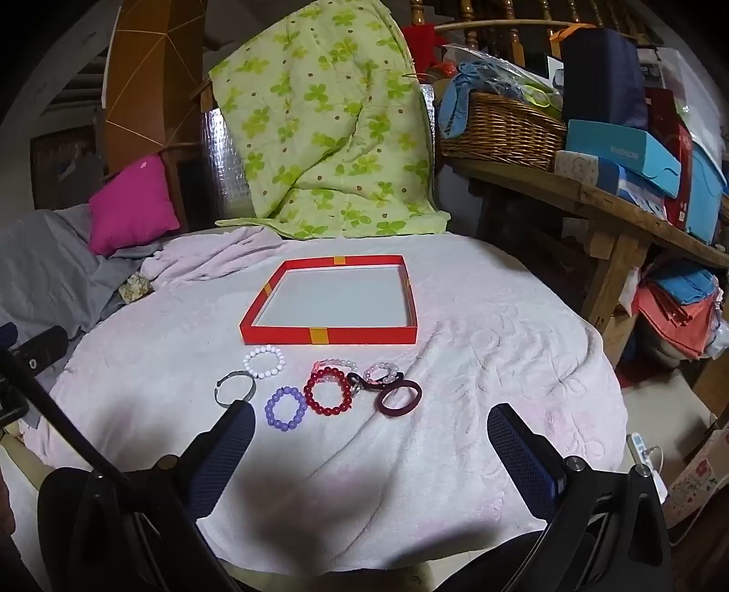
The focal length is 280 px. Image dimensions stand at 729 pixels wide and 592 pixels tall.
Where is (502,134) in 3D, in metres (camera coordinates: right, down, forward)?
(0.381, -0.537, 0.604)

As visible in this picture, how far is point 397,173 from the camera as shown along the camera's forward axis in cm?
96.2

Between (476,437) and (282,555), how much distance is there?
23.4cm

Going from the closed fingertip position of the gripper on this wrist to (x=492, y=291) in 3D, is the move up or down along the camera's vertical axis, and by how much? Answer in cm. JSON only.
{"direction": "up", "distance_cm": 9.7}

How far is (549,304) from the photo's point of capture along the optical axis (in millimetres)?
488

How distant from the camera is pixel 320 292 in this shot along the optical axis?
0.528m

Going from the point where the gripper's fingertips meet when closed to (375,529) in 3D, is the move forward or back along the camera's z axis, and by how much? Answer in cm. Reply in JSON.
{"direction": "forward", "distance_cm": 7.8}

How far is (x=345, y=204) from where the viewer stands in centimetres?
95.0

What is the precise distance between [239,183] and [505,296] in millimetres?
1145

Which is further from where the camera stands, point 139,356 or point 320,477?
point 139,356

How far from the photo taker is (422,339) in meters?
0.416

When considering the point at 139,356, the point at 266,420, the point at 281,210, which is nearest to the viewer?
the point at 266,420

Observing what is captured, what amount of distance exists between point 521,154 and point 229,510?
3.221 feet

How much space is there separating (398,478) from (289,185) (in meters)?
1.053

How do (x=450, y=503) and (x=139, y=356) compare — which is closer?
(x=450, y=503)

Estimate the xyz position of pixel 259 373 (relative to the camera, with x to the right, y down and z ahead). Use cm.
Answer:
(-15.1, 7.1, 36.0)

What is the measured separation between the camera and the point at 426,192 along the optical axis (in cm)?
102.5

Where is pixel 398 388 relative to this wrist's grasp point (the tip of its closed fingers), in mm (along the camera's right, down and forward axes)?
(34, 44, 200)

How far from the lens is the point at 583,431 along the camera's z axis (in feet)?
0.856

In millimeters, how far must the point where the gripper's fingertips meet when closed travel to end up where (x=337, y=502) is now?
169

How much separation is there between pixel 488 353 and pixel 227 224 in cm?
92.0

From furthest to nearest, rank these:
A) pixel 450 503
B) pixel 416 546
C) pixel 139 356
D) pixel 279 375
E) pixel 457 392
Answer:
pixel 139 356 > pixel 279 375 > pixel 457 392 > pixel 450 503 > pixel 416 546

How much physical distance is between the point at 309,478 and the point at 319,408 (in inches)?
3.40

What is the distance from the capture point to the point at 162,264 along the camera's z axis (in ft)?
2.265

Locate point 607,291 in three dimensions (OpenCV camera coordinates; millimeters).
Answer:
(588, -74, 505)

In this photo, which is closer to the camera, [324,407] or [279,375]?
[324,407]

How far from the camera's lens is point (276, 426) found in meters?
0.290
